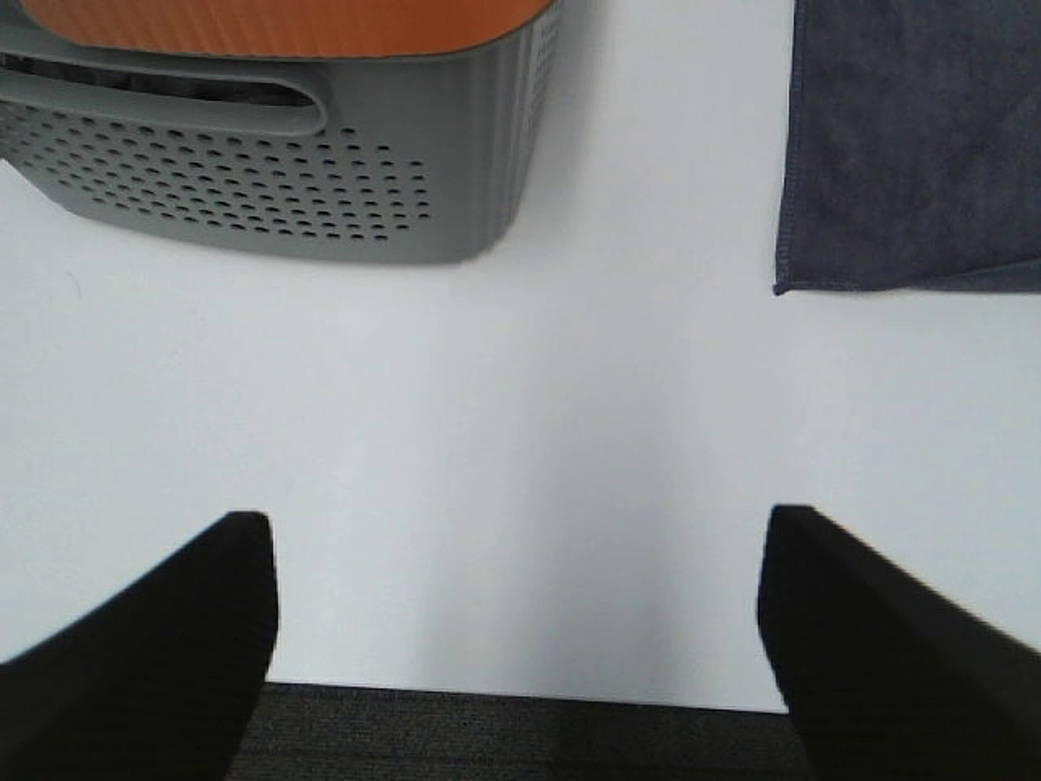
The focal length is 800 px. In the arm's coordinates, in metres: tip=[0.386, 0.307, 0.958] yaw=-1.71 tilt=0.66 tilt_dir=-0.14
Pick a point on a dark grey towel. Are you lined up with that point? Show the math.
Dark grey towel: pixel (913, 186)
Going straight down, the gripper lands at: (502, 587)
Gap right in the picture ~ 0.204 m
Gap up in the picture ~ 0.198 m
Picture right, in the arm's axes = (cos(yaw), sin(yaw)) = (cos(-1.71), sin(-1.71)) = (-0.139, -0.990)
Picture up, in the arm's axes = (-sin(yaw), cos(yaw)) = (0.990, -0.139)
Move = gap right * picture right + gap up * picture up = 0.204 * (-0.139, -0.990) + 0.198 * (0.990, -0.139) = (0.168, -0.229) m
Target = tip + move = (0.386, 0.307) + (0.168, -0.229) = (0.554, 0.078) m
Length of the move = sqrt(0.168**2 + (-0.229)**2) = 0.284 m
Lined up (within 0.02 m)? 0.284 >= 0.02, so no
